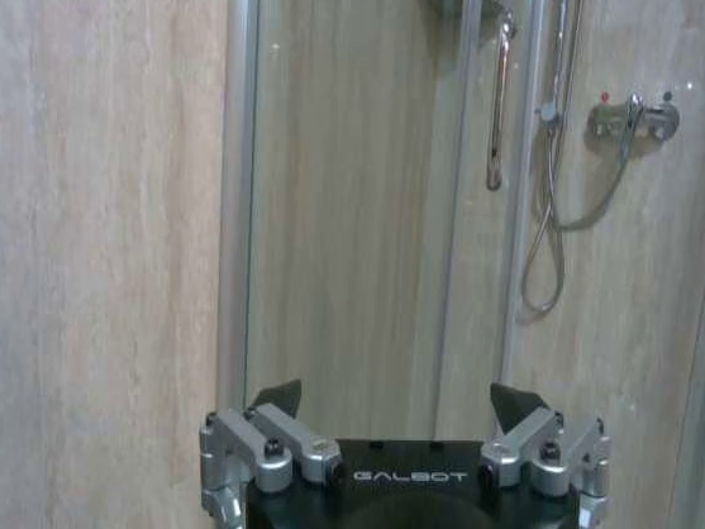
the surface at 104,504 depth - 17.6 in
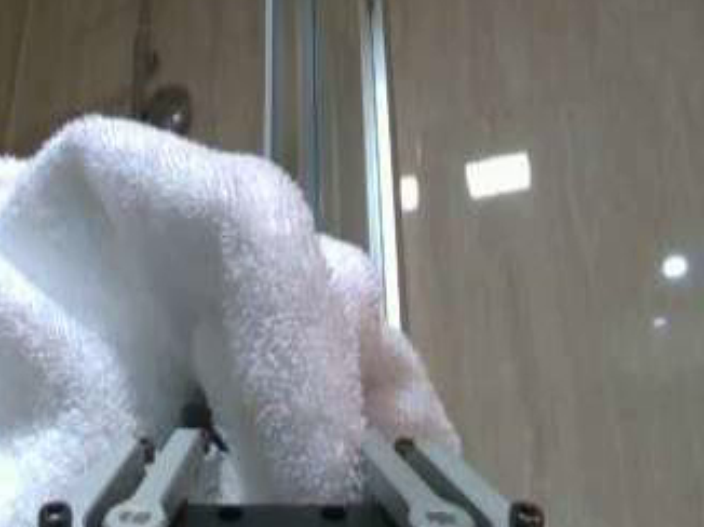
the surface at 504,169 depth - 35.3 in
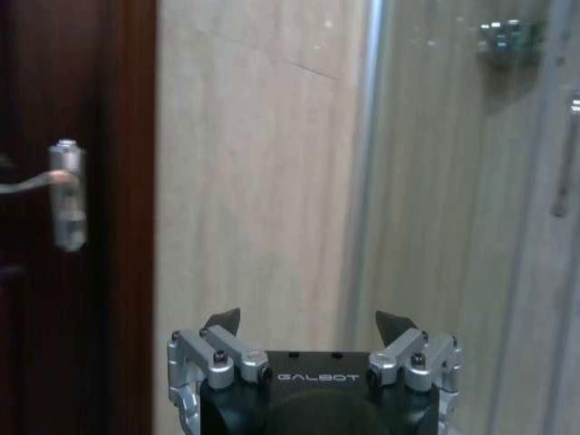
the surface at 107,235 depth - 19.2 in
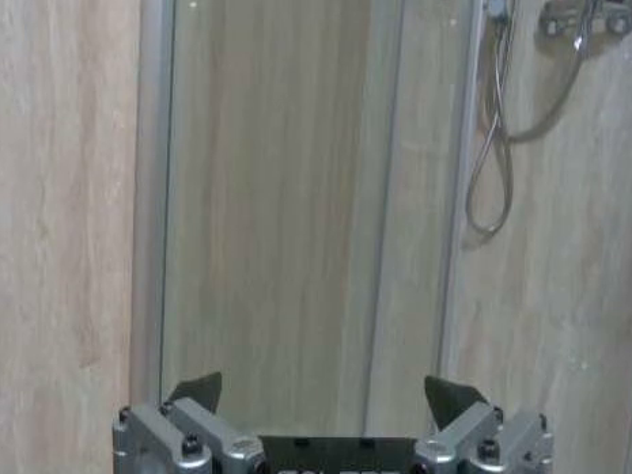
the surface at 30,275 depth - 16.2 in
